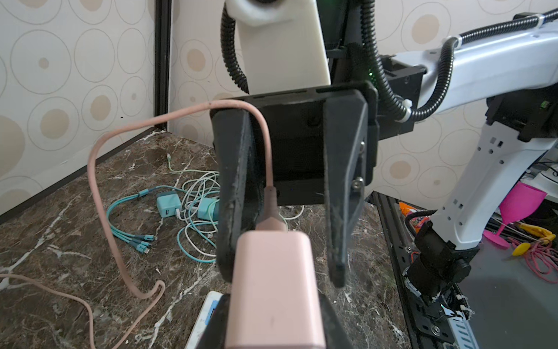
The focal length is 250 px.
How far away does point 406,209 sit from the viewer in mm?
705

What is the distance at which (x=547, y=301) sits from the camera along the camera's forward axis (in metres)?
0.60

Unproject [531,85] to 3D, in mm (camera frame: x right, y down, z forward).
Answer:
(272, -90, 269)

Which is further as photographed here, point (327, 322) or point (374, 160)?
point (374, 160)

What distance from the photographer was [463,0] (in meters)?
0.54

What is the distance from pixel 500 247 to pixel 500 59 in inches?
27.39

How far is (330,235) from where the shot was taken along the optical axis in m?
0.09

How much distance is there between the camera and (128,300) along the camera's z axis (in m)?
0.36

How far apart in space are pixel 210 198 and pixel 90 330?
0.901 ft

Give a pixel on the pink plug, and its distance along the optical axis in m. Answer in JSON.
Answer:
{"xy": [275, 289], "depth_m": 0.073}

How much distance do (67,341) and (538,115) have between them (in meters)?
0.63

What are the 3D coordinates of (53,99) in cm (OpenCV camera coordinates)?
(-43.7, -13.6, 46.5)

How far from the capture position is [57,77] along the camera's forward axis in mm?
459

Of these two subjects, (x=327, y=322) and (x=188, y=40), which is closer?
(x=327, y=322)

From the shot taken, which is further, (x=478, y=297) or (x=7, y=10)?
(x=478, y=297)

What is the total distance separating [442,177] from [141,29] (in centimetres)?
91.7

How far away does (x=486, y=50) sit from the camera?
24.0 centimetres

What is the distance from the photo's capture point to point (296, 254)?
81 mm
